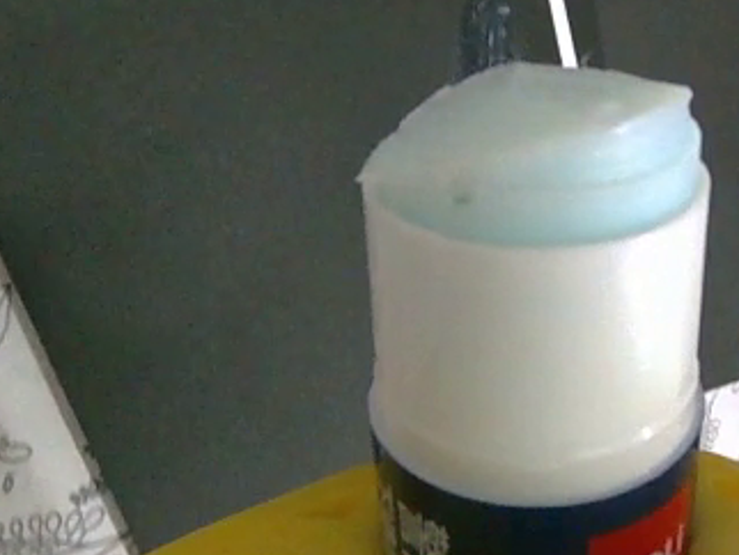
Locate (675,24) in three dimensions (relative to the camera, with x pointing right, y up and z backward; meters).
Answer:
(0.073, 0.061, -0.202)

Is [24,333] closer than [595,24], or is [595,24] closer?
[24,333]

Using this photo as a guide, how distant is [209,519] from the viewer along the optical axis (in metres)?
0.147

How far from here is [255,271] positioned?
5.64 inches

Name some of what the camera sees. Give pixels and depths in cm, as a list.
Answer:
- uncapped glue stick [538,313]: 5.5 cm

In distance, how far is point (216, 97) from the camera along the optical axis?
5.23 inches

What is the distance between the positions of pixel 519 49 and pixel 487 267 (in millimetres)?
123

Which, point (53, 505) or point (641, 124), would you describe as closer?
point (641, 124)

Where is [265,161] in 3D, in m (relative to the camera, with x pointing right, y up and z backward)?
(-0.016, 0.018, -0.140)

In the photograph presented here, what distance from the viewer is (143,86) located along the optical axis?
0.414 feet

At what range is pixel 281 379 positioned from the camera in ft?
0.493

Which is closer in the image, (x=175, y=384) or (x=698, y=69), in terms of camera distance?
(x=175, y=384)

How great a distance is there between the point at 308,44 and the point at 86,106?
3.5cm

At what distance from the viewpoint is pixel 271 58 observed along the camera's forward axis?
13.7 cm

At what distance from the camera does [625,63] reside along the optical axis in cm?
19.2

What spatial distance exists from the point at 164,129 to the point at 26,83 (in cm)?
1.9

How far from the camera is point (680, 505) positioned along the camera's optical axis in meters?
0.064

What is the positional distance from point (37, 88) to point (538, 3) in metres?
0.095
